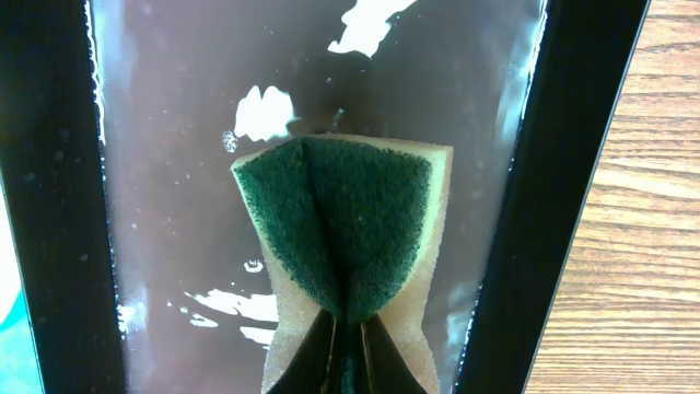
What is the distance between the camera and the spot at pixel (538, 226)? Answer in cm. Looks like 14.2 cm.
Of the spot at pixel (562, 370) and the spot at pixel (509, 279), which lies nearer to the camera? The nearer one is the spot at pixel (509, 279).
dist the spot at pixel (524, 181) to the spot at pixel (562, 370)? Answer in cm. Roughly 12.2 cm.
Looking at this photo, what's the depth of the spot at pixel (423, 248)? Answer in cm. 10.7 cm from the camera.
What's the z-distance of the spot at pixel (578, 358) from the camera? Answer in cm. That's 19.5 cm.
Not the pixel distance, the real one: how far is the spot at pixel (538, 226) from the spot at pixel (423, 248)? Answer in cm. About 6.4 cm, straight-line.
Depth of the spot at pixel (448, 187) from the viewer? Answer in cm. 15.8 cm, roughly.
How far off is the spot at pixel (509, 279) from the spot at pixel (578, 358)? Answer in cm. 8.5 cm
